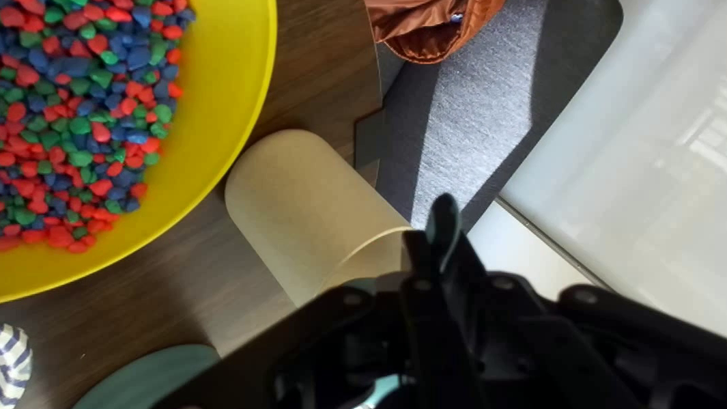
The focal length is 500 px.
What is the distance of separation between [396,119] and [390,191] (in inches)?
9.61

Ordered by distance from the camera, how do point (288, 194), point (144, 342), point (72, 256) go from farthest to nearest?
1. point (144, 342)
2. point (288, 194)
3. point (72, 256)

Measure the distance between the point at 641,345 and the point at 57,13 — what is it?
19.7 centimetres

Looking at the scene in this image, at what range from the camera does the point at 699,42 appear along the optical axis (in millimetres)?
1340

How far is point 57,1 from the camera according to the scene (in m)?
0.164

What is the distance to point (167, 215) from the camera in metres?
0.220

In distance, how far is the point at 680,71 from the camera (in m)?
1.380

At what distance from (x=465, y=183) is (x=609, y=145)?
438 mm

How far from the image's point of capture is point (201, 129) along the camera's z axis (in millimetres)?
216

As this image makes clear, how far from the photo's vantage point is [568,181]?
1634 millimetres

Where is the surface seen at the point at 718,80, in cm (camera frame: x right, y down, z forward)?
(91.8, -32.1, 132.5)

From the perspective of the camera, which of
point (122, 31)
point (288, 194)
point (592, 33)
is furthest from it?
point (592, 33)

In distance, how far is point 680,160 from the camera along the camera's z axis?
55.45 inches

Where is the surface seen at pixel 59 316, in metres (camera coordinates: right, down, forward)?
(-0.192, 0.071, 0.310)

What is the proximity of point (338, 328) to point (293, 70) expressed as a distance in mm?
220

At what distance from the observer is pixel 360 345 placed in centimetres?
11.9

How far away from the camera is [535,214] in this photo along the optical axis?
67.71 inches

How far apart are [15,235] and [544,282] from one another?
1.706m

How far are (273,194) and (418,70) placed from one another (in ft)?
4.041

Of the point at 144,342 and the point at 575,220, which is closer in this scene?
the point at 144,342

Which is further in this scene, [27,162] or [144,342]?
[144,342]

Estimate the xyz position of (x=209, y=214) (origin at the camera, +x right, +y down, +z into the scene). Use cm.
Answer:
(-10.4, 0.6, 33.5)

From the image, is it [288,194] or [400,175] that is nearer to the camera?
[288,194]
